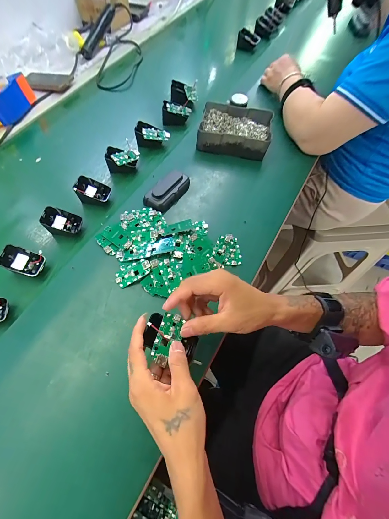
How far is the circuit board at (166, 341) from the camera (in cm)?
27.5
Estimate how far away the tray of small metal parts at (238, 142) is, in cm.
52.6
